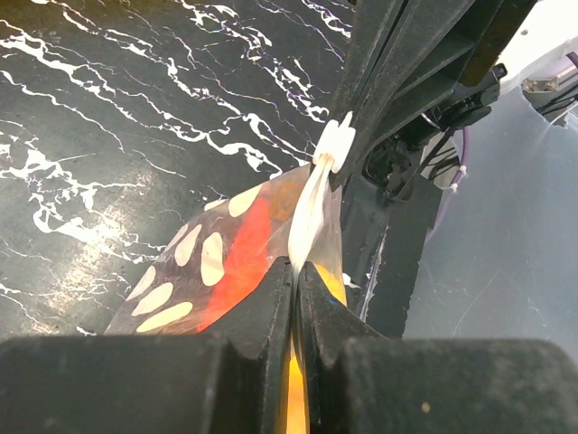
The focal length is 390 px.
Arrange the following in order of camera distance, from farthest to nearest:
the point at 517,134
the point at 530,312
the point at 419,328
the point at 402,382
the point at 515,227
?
the point at 517,134 → the point at 515,227 → the point at 530,312 → the point at 419,328 → the point at 402,382

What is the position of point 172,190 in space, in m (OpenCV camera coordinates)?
(-0.110, -0.025, 0.373)

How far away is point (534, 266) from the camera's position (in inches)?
21.26

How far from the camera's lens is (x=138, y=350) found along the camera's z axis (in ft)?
0.11

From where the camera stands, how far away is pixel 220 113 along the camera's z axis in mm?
421

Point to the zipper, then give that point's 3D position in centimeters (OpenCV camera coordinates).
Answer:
(313, 203), at (0.9, -0.4, 13.5)

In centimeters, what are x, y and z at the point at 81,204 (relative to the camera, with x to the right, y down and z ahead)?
(-17.7, -1.0, 33.8)

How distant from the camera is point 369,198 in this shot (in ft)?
1.52

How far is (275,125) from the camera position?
44.3cm

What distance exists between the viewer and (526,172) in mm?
605

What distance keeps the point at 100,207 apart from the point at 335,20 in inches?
15.81

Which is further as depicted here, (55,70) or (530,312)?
(530,312)

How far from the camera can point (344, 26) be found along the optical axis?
1.788 feet

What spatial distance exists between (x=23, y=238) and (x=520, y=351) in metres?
0.36

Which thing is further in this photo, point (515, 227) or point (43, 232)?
point (515, 227)

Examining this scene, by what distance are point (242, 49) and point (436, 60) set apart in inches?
14.22

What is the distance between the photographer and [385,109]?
0.13m

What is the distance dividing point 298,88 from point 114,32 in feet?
0.68
